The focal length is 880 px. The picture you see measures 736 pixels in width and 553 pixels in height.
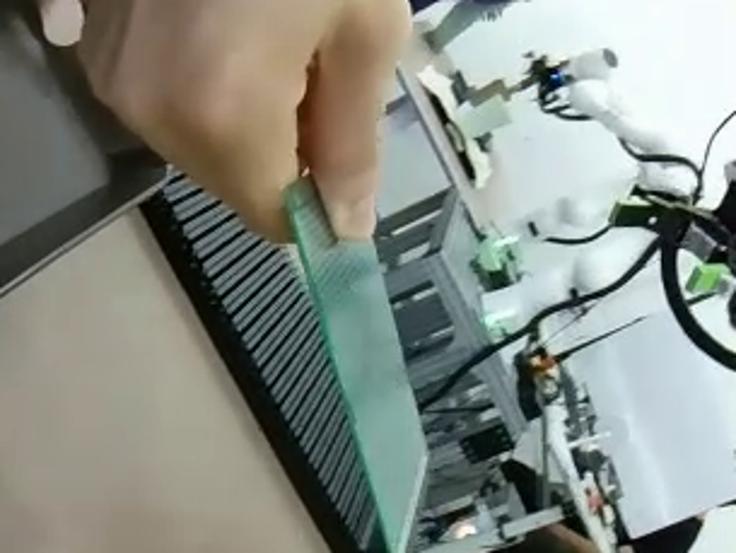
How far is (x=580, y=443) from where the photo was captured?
8.515 feet

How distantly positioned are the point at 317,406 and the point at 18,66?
1.291 feet

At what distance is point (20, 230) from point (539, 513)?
2.508 m

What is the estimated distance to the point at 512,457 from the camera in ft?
8.895

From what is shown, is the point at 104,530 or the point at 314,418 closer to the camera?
the point at 104,530

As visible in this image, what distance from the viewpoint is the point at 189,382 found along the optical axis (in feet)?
1.964

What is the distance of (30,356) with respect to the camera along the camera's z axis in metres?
0.451

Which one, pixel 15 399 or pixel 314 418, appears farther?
pixel 314 418

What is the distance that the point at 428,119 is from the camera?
214.7 cm

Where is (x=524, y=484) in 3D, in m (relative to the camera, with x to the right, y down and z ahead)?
(0.525, 0.679, 2.818)

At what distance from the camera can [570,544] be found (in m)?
2.989

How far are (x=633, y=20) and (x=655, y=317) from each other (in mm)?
1830

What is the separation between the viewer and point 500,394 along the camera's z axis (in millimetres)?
2474

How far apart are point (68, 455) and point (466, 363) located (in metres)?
2.076

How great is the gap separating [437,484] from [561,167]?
5.023 ft

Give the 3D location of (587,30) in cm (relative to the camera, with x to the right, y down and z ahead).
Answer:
(101.2, -115.9, 389.7)

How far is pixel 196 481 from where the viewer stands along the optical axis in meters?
0.555

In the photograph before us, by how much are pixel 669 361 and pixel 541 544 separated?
92.9cm

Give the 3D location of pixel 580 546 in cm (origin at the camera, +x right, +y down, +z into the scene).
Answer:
(76.4, 94.4, 294.8)

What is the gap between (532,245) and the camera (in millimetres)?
2991
